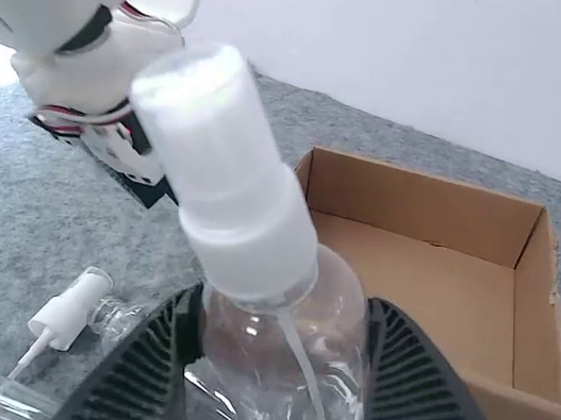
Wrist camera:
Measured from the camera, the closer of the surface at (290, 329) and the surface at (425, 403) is the surface at (425, 403).
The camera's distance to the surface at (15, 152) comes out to 391 mm.
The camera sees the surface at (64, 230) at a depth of 320 mm.
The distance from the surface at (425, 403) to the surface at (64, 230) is 289 mm.
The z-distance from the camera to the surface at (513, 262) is 311 mm.
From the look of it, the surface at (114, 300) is 277 mm from the camera.
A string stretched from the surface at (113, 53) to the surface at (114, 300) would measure 158 mm.
